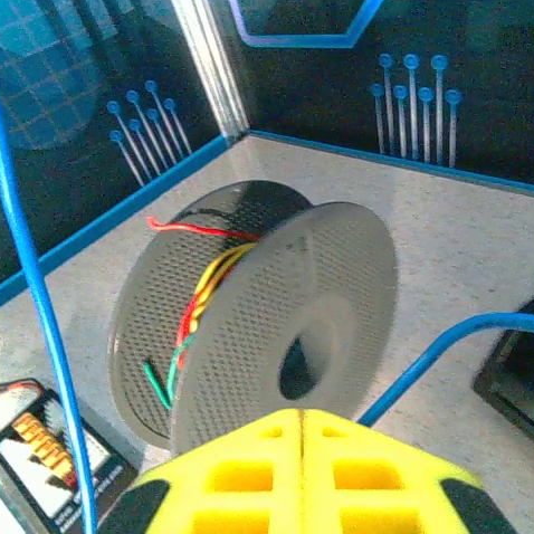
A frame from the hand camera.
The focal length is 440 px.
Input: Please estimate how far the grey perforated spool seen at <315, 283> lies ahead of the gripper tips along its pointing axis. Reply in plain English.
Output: Close to 0.150 m.
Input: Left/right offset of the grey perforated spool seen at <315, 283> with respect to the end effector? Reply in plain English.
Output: 0.009 m right to line up with the grey perforated spool seen at <315, 283>.
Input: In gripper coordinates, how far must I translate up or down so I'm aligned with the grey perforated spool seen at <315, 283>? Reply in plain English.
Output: The up/down move of the end effector in its own frame that lines it up with the grey perforated spool seen at <315, 283> is 0.044 m down.
